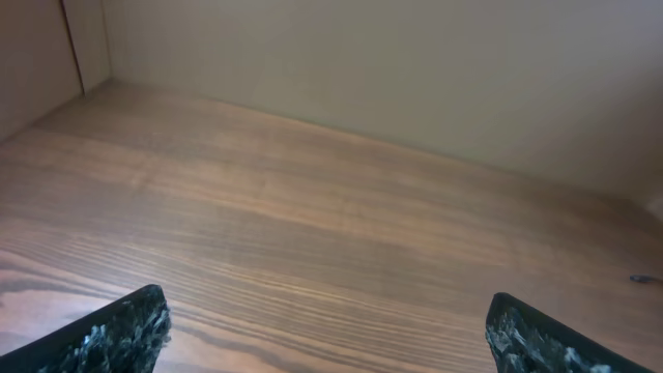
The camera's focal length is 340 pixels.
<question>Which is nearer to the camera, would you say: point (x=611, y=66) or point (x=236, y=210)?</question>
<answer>point (x=236, y=210)</answer>
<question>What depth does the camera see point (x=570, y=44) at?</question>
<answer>around 76 centimetres</answer>
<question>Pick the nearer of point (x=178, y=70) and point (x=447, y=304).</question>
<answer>point (x=447, y=304)</answer>
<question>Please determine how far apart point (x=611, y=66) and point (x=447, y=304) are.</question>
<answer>around 71 centimetres</answer>
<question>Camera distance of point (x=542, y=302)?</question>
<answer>around 61 centimetres</answer>
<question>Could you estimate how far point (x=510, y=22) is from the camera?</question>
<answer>around 74 centimetres</answer>
